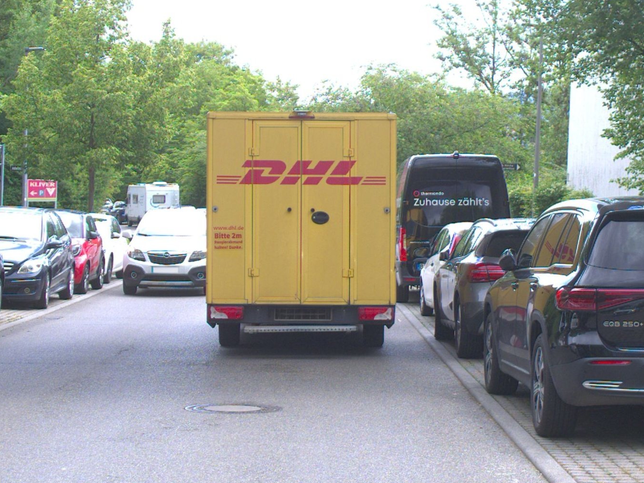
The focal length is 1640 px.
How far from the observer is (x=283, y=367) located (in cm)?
1688

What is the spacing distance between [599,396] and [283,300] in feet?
24.6

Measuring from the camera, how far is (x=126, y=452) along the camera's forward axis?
420 inches

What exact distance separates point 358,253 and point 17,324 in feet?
23.3

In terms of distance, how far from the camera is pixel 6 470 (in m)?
10.1

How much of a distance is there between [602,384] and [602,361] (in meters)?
0.16

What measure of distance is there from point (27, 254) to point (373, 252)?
392 inches

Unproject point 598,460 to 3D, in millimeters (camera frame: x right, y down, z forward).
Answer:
(1747, 1372, 10395)

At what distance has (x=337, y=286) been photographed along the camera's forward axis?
57.8ft

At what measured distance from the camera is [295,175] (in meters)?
17.5

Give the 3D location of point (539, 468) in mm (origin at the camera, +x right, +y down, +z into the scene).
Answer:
(1350, 1403, 10231)

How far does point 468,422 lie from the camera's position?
12.6 m

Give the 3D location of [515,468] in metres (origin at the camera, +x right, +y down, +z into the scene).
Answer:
(1.21, 1.40, 10.26)

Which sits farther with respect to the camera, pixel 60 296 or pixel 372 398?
pixel 60 296

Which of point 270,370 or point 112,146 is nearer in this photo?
point 270,370

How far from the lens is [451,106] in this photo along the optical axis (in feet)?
166

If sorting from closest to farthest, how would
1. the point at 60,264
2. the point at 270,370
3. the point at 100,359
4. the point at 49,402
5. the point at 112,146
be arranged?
the point at 49,402 → the point at 270,370 → the point at 100,359 → the point at 60,264 → the point at 112,146

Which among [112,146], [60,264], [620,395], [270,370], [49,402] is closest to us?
[620,395]

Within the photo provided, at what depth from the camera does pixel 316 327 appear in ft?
57.9

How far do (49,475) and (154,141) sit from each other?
31096mm

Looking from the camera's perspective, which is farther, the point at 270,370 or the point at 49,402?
the point at 270,370

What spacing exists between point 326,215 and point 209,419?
209 inches

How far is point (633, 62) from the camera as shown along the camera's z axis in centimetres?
3257
